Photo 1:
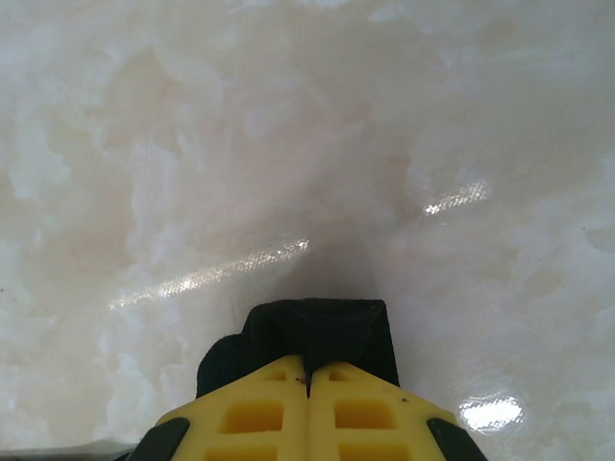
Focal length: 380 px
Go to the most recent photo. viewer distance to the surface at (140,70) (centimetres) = 13.0
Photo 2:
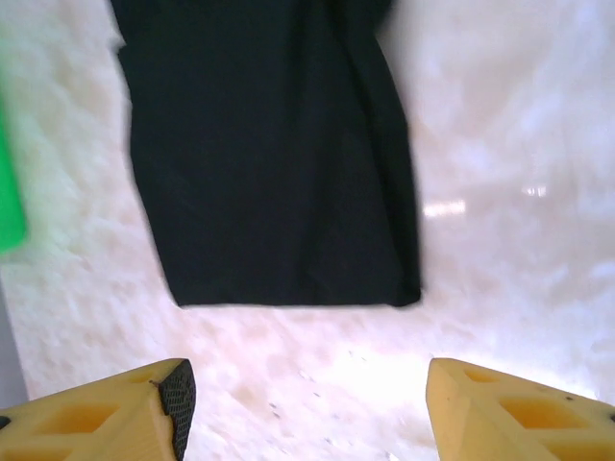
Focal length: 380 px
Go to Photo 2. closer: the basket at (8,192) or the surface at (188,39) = surface at (188,39)
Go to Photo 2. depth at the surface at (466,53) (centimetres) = 18.9
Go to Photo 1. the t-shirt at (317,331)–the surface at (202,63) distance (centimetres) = 9.6
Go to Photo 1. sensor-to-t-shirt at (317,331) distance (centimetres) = 8.7
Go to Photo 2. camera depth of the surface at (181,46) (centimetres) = 28.0
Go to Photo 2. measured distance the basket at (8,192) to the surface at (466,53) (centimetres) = 58.0
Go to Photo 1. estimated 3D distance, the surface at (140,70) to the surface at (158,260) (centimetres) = 6.8
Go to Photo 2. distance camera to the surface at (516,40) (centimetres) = 17.6
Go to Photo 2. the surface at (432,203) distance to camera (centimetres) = 21.2
